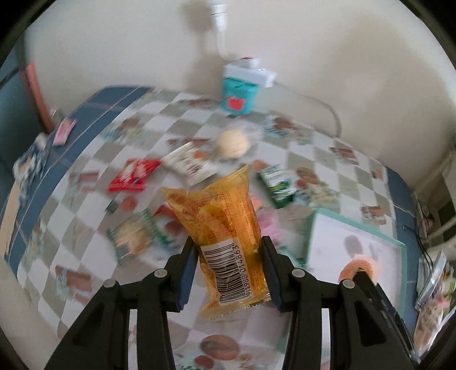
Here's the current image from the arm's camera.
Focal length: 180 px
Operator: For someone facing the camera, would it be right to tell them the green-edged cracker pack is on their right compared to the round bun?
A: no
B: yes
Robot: B
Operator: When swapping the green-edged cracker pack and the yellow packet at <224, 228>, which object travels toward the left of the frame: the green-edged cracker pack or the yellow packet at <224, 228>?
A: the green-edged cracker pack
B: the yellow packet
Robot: B
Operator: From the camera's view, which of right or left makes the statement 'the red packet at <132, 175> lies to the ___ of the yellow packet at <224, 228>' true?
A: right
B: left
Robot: B
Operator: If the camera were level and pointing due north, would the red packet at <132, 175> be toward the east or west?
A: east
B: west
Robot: B
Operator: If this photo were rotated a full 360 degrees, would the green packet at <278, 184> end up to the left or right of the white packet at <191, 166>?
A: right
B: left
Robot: A
